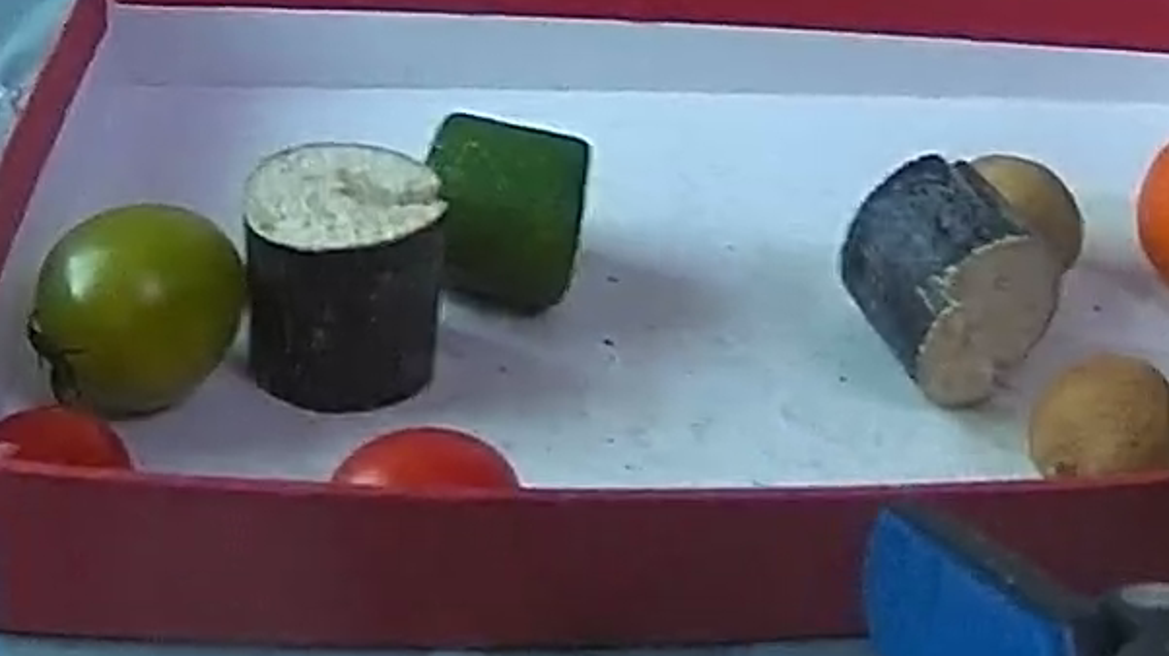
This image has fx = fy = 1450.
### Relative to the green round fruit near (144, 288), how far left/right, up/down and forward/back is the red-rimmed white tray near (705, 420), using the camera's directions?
9 cm right, 2 cm down and 2 cm forward

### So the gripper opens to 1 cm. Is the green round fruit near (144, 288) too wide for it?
Yes

